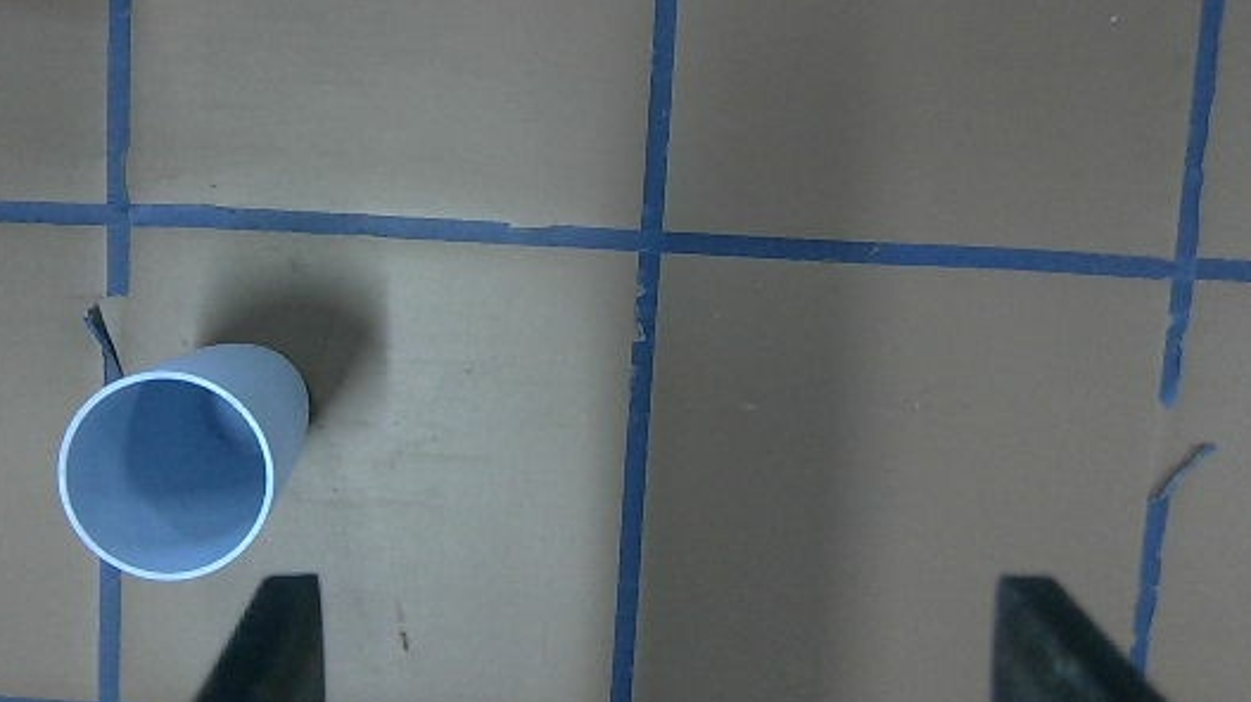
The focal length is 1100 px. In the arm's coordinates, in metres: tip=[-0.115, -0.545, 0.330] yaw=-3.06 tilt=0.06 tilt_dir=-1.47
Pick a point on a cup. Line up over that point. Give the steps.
Cup: pixel (174, 463)
Spot straight below the gripper: (599, 293)
Offset right in the image ≈ -0.184 m
Offset up in the image ≈ -0.065 m
Image right, in the arm's axes = (cos(yaw), sin(yaw)) = (cos(-3.06), sin(-3.06)) = (-0.997, -0.082)
Image up, in the arm's axes = (-sin(yaw), cos(yaw)) = (0.082, -0.997)
Move = offset right * image right + offset up * image up = -0.184 * (-0.997, -0.082) + (-0.065) * (0.082, -0.997) = (0.178, 0.080) m
New position = tip + move = (-0.115, -0.545) + (0.178, 0.080) = (0.063, -0.465) m
Length of the move = sqrt(0.178^2 + 0.080^2) = 0.195 m
Lined up before the move (within 0.02 m)? 0.195 >= 0.02, so no
